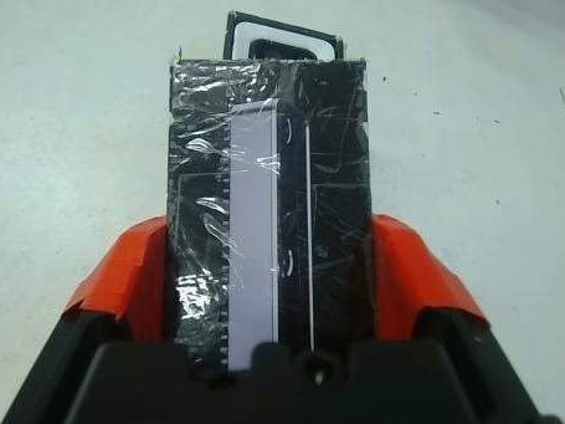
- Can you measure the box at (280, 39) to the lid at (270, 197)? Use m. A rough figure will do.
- About 0.10 meters, straight-line.
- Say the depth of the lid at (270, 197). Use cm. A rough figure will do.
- It's about 11 centimeters away.
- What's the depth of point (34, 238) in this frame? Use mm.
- Estimated at 138 millimeters.
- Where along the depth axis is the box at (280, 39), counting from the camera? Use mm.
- The depth is 180 millimeters.
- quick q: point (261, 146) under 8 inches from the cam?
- Yes
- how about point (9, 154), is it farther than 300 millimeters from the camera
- No
